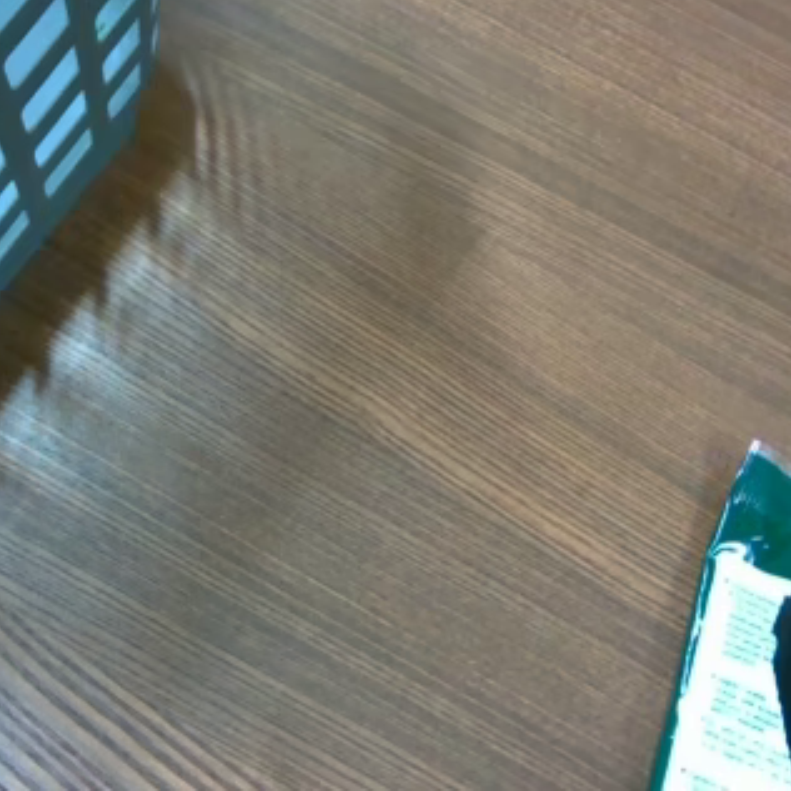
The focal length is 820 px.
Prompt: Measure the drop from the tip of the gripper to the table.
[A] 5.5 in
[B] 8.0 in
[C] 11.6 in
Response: [B]

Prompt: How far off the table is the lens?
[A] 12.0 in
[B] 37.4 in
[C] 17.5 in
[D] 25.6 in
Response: [A]

